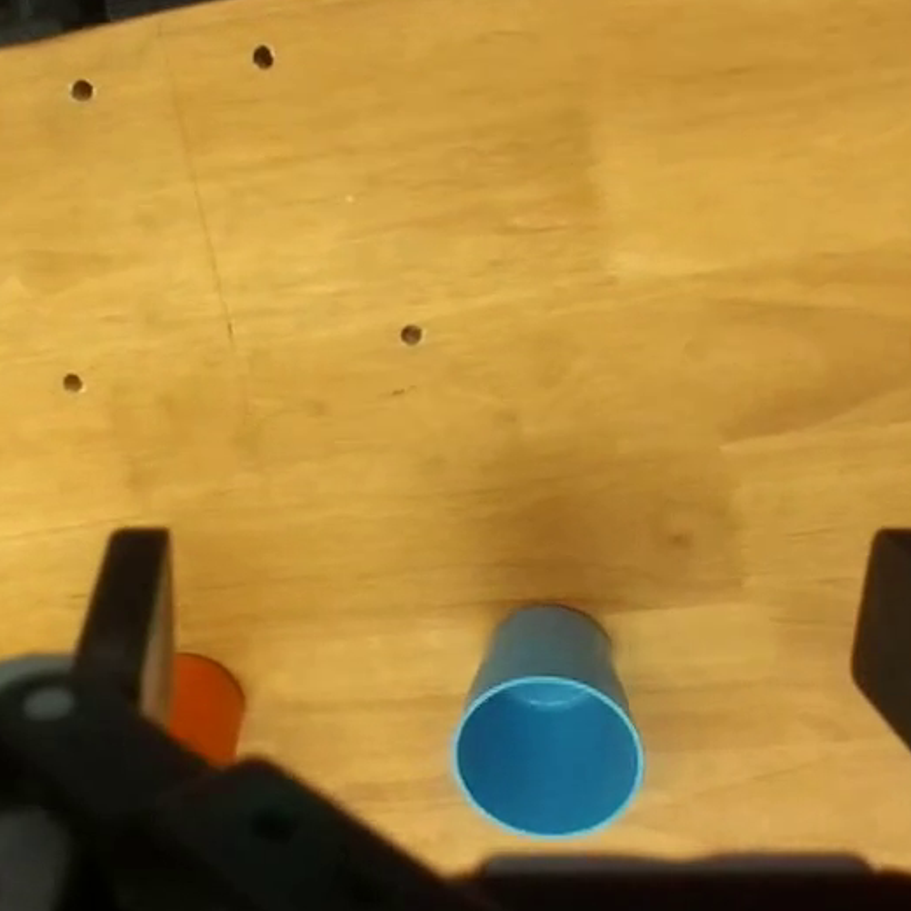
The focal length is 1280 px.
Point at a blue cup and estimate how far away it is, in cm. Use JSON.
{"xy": [550, 747], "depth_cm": 57.4}
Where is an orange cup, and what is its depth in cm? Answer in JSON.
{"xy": [205, 706], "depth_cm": 59.6}
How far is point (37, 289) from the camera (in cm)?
58.5
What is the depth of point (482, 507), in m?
0.580
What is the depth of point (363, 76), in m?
0.523
